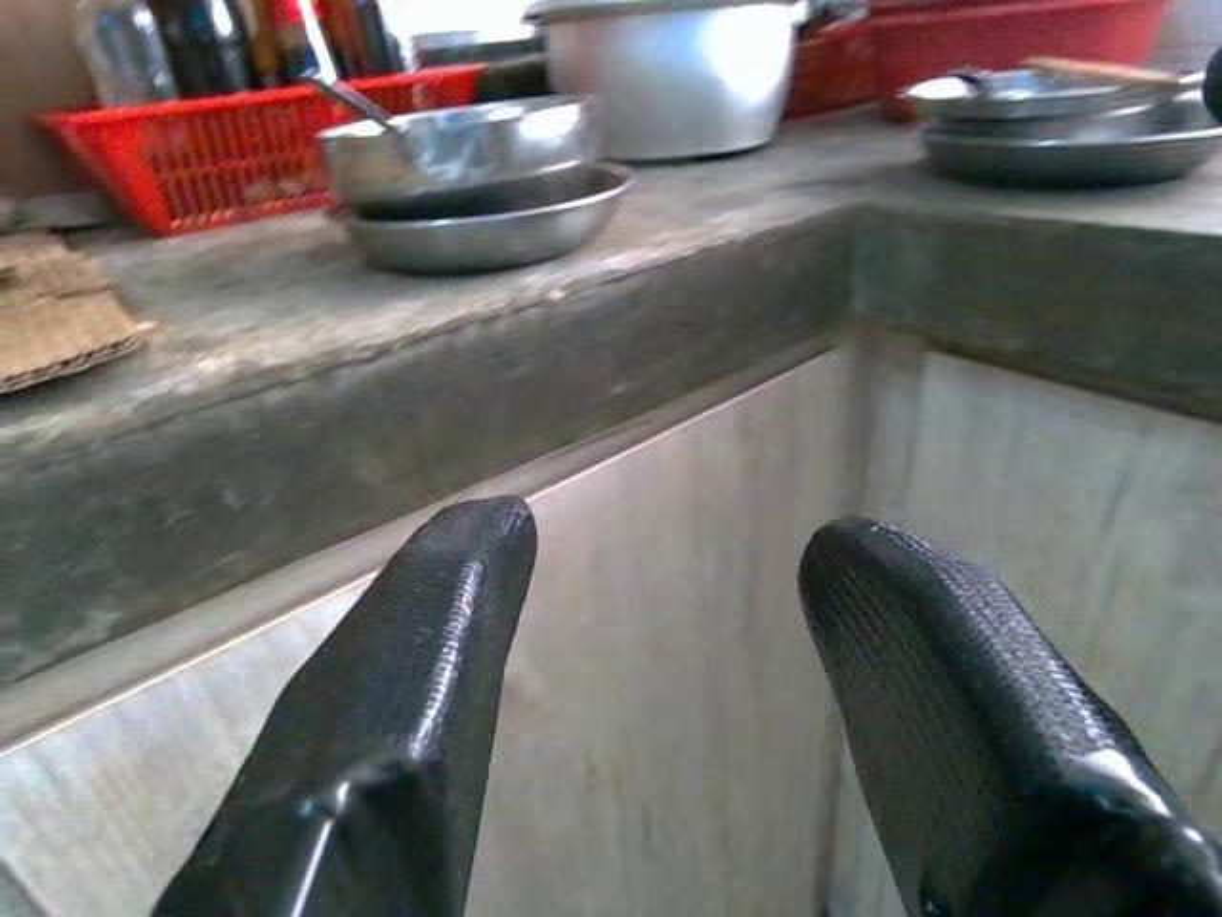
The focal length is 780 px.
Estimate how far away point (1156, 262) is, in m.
0.35
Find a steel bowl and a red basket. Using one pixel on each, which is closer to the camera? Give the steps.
Steel bowl: pixel (468, 148), depth ~ 35.2 cm
Red basket: pixel (197, 163), depth ~ 52.4 cm
Compare the depths: 35.2 < 52.4
Answer: steel bowl
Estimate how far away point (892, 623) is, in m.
0.08
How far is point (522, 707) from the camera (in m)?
0.41
